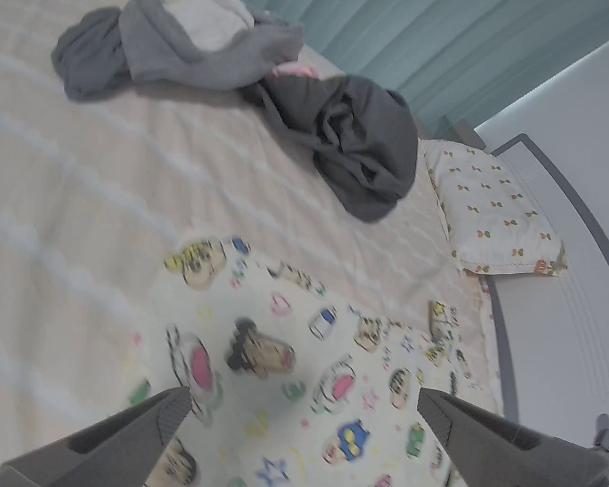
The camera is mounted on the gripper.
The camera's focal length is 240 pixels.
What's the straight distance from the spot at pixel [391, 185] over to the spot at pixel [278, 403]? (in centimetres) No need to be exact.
Close to 30 centimetres.
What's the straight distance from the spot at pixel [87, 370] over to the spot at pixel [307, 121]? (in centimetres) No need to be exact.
Close to 36 centimetres.
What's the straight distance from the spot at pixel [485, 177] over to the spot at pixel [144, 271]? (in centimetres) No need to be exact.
Close to 107 centimetres.
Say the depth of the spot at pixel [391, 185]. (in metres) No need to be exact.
I'd estimate 0.33 metres.
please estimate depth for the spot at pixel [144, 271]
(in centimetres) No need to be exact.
I'd estimate 17 centimetres.
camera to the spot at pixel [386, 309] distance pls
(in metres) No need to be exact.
Roughly 0.32 metres from the viewpoint.
